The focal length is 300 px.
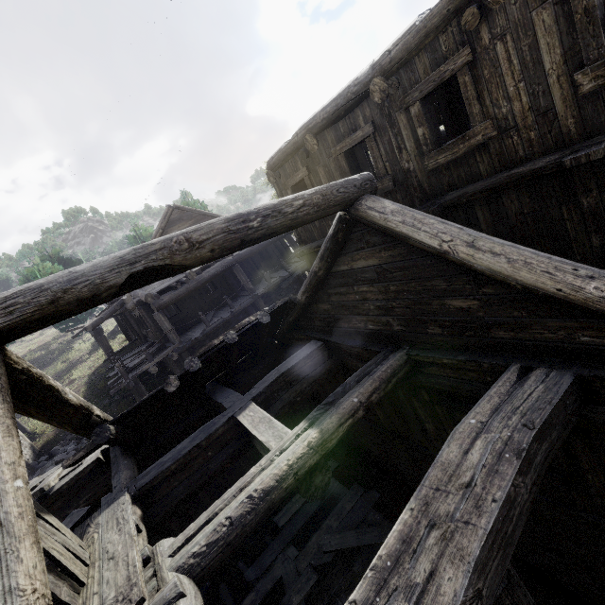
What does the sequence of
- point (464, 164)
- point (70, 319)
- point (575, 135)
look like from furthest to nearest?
point (70, 319) → point (464, 164) → point (575, 135)

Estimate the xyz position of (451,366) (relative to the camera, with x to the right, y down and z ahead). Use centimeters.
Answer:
(215, 92, 437)

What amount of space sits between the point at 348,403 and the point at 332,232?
8.97ft

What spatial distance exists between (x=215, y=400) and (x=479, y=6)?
26.5 ft

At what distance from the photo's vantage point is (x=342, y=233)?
4965mm

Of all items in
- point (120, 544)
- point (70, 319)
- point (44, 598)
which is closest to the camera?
point (44, 598)

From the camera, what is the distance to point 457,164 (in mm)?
5668

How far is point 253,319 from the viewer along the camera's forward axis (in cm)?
657

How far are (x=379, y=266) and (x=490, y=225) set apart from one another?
267 cm

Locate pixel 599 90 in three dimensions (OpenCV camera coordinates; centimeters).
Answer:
(392, -280, 399)

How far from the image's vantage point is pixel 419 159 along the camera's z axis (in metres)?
6.11

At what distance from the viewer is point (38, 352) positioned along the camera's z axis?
3884cm

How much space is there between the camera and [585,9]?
371cm

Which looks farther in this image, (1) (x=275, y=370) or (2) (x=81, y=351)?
(2) (x=81, y=351)

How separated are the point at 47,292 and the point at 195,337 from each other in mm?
11417

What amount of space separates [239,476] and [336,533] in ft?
9.42

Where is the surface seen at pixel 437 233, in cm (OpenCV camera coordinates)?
(166, -84, 372)

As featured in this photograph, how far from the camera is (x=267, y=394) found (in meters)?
5.92

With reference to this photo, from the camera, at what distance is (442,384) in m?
4.66

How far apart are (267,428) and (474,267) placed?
3.66 m

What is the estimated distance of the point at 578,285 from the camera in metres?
2.81

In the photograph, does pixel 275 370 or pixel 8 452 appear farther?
pixel 275 370

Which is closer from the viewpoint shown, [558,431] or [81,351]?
[558,431]
